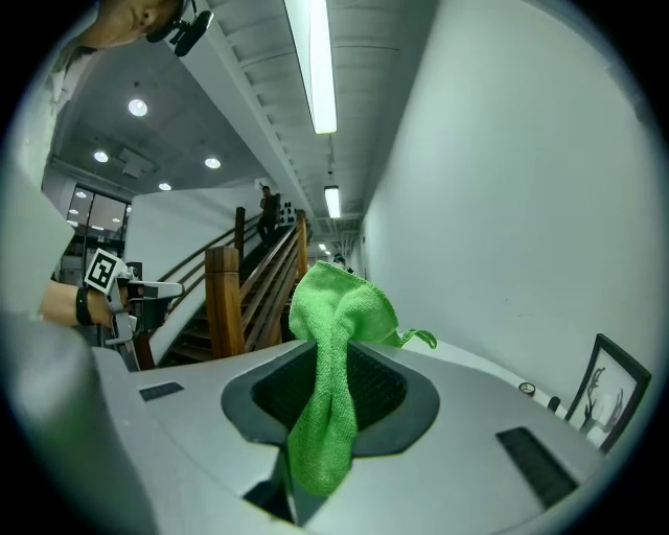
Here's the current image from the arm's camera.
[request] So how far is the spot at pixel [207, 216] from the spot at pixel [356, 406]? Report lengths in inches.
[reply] 123.0 inches
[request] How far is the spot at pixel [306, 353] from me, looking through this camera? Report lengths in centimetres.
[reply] 9.4 centimetres
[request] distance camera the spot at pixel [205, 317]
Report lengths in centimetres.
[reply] 164.2 centimetres
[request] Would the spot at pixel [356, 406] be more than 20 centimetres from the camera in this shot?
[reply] no
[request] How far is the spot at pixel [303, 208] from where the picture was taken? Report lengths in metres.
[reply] 2.877 metres
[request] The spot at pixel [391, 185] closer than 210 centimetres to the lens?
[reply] yes
